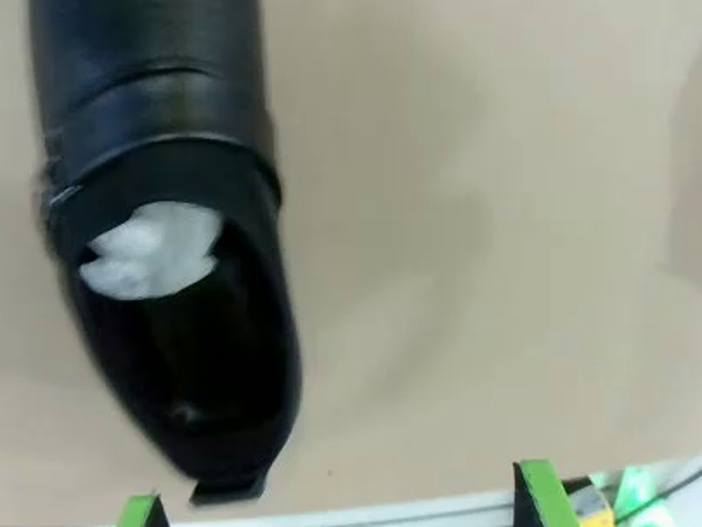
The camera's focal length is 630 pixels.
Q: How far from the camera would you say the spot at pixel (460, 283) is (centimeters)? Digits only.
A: 29.1
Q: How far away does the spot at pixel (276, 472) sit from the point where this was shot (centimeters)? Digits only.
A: 31.4
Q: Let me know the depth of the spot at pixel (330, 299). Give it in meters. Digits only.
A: 0.282
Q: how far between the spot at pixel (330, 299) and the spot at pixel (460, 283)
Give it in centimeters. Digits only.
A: 6.1
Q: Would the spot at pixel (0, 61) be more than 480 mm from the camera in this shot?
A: nope
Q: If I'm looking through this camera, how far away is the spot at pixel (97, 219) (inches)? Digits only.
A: 6.3
